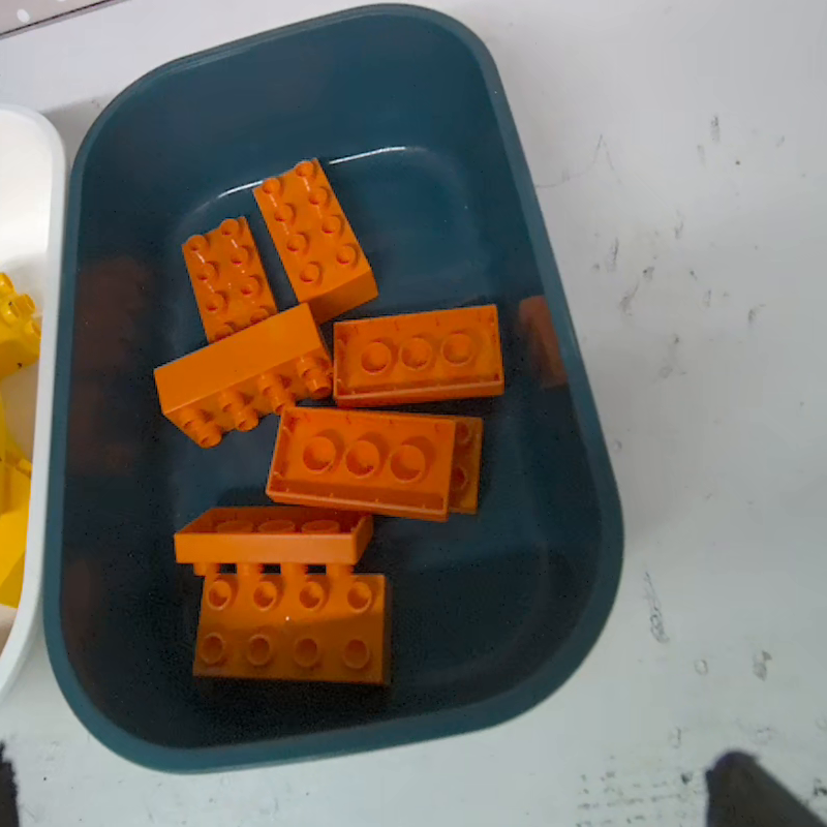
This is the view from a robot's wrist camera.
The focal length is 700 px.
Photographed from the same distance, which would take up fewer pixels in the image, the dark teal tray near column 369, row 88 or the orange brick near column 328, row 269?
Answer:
The orange brick
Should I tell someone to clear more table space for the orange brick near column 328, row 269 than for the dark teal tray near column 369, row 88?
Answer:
No
